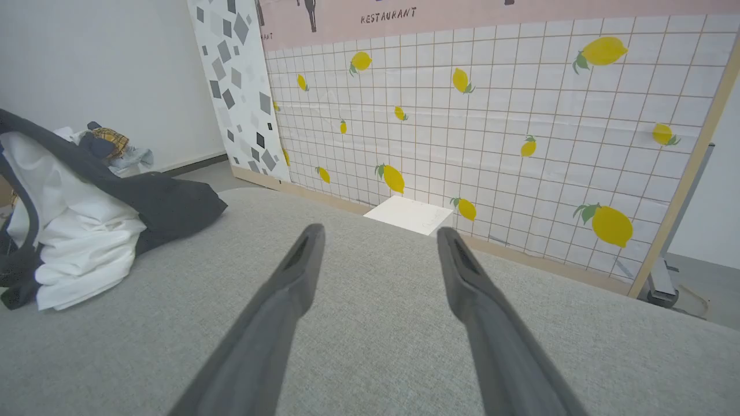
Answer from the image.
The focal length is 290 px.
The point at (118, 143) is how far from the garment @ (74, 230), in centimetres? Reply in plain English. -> About 111.6 centimetres, straight-line.
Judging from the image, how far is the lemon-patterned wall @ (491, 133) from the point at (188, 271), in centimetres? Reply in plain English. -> About 69.0 centimetres, straight-line.
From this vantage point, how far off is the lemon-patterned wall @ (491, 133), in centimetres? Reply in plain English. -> I'd estimate 70.6 centimetres.
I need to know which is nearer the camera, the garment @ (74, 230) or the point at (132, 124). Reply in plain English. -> That would be the garment @ (74, 230).
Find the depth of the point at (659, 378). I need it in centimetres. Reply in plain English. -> 17.4 centimetres.
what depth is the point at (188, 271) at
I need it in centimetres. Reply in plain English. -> 30.4 centimetres or so.
